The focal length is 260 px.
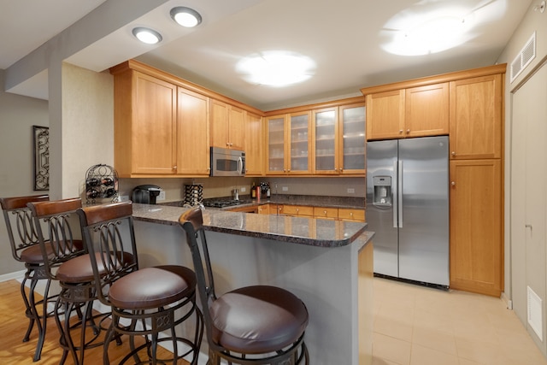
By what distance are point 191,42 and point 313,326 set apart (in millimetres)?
2728

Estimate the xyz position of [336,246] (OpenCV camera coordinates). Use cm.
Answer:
(26, 26, 105)

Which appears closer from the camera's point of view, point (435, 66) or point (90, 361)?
point (90, 361)

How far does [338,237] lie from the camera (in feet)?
3.64

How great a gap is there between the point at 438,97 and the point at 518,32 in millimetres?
822

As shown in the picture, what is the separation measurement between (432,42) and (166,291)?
3158 millimetres

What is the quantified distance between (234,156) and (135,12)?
2294 mm

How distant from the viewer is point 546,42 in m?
1.81

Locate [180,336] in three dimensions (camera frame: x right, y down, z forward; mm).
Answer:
(-681, 1130, 1884)

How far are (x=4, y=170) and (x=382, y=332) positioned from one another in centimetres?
458

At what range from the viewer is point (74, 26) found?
7.21ft

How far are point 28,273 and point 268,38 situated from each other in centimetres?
284

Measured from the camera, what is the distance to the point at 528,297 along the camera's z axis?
6.93 feet

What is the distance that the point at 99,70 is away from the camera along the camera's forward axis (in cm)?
253

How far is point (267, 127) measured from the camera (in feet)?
15.2

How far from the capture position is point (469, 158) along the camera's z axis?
2867 millimetres

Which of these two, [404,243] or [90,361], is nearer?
[90,361]

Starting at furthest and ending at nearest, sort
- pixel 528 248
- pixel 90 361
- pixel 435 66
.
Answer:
1. pixel 435 66
2. pixel 528 248
3. pixel 90 361

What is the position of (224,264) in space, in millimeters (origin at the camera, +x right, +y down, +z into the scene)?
(-313, 523, 1634)

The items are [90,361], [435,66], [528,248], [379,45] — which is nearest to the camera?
[90,361]

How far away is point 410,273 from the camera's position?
3.08 m

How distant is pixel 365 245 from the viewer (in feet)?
4.83
